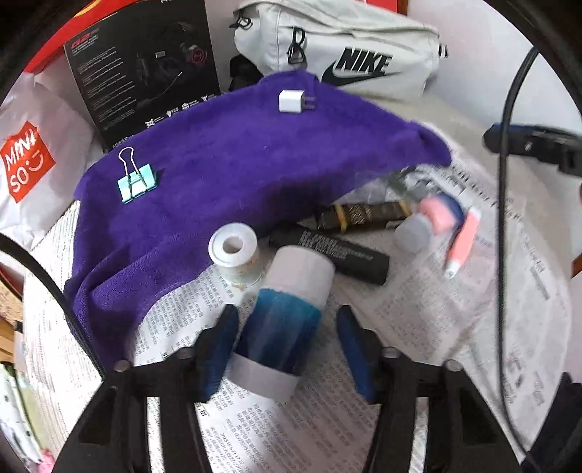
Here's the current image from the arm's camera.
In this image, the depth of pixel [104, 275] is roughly 12 cm.
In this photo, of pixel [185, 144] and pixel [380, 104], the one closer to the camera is pixel [185, 144].
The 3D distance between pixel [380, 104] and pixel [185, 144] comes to 30 cm.
